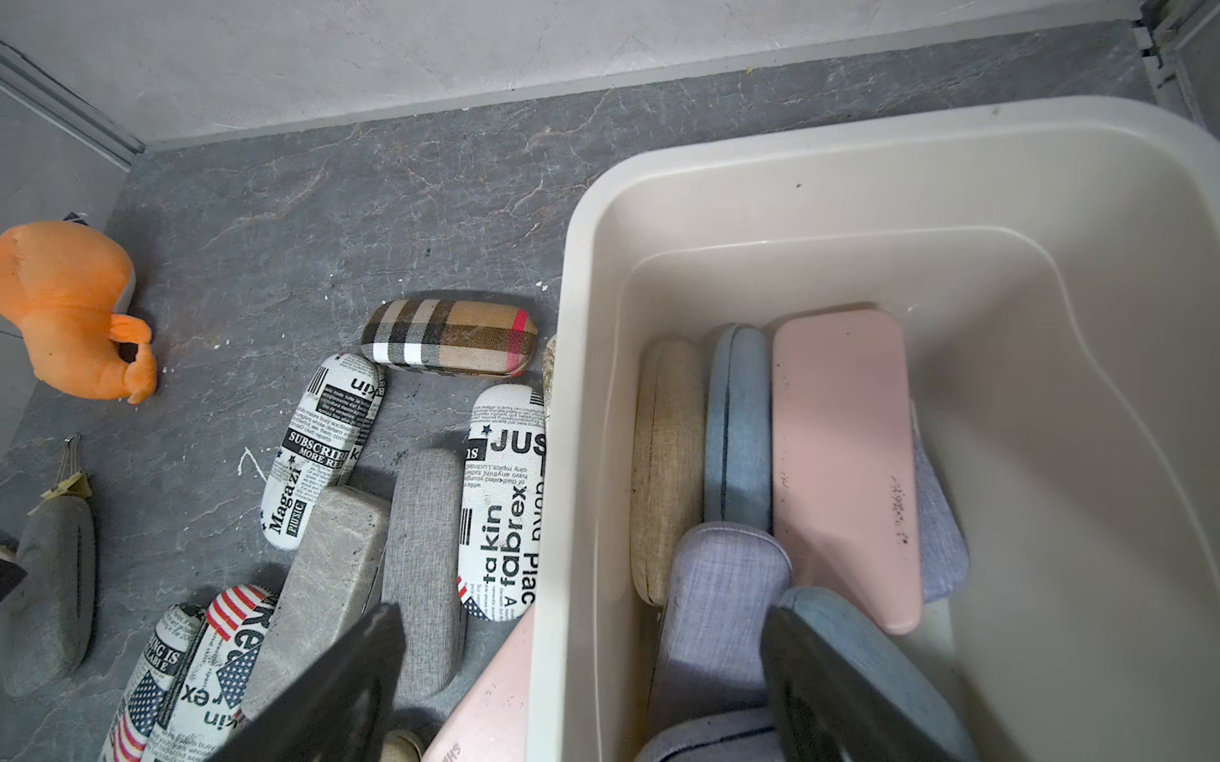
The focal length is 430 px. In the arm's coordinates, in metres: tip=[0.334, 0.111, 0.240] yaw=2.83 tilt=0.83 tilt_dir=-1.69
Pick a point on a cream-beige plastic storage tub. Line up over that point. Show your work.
Cream-beige plastic storage tub: pixel (824, 198)
Where the gripper would land: (648, 577)
Gap right in the image ≈ 0.092 m
Gap up in the image ≈ 0.152 m
Image right, in the arm's axes = (cos(yaw), sin(yaw)) = (cos(2.83), sin(2.83)) = (-0.952, 0.307)
Image up, in the arm's axes = (-sin(yaw), cos(yaw)) = (-0.307, -0.952)
Move = gap right * image right + gap up * image up = 0.092 * (-0.952, 0.307) + 0.152 * (-0.307, -0.952) = (-0.134, -0.116) m
New position = tip + move = (0.334, 0.111) + (-0.134, -0.116) = (0.200, -0.005) m
Distance to move = sqrt((-0.134)^2 + (-0.116)^2) = 0.177 m
Already lined up (within 0.02 m)? 0.177 >= 0.02, so no
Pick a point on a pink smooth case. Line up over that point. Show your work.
Pink smooth case: pixel (846, 461)
Where the gripper would land: (648, 577)
Gap right in the image ≈ 0.113 m
Gap up in the image ≈ 0.058 m
Image right, in the arm's axes = (cos(yaw), sin(yaw)) = (cos(2.83), sin(2.83)) = (-0.952, 0.307)
Image up, in the arm's axes = (-sin(yaw), cos(yaw)) = (-0.307, -0.952)
Move = gap right * image right + gap up * image up = 0.113 * (-0.952, 0.307) + 0.058 * (-0.307, -0.952) = (-0.125, -0.021) m
New position = tip + move = (0.334, 0.111) + (-0.125, -0.021) = (0.209, 0.090) m
Distance to move = sqrt((-0.125)^2 + (-0.021)^2) = 0.127 m
Already lined up (within 0.02 m)? 0.127 >= 0.02, so no
